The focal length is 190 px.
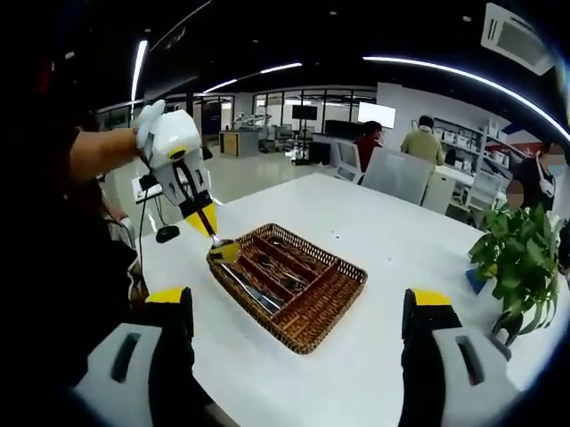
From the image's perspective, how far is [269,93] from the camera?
6.227m

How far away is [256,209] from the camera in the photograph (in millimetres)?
798

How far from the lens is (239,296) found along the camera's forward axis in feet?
1.198

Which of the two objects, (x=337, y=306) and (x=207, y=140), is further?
(x=207, y=140)

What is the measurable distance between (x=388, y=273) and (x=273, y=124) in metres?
6.920

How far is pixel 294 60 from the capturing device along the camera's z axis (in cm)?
377.5

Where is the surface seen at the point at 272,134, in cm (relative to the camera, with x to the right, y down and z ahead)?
(-82.9, -266.4, 646.7)

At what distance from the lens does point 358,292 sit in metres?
0.388

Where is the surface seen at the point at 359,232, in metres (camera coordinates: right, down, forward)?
(0.238, 0.094, 0.672)

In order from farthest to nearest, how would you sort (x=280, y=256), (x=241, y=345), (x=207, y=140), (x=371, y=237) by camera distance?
(x=207, y=140) → (x=371, y=237) → (x=280, y=256) → (x=241, y=345)

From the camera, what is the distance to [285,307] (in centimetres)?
34.0

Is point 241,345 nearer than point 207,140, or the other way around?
point 241,345

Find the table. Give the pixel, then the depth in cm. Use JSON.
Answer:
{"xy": [383, 231], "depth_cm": 68.0}

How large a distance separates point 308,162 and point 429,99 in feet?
12.756

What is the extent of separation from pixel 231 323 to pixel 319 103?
6.973m

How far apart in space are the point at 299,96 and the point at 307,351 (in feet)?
23.560

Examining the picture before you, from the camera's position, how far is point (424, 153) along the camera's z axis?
1.723 meters

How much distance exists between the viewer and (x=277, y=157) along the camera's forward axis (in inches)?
211.98
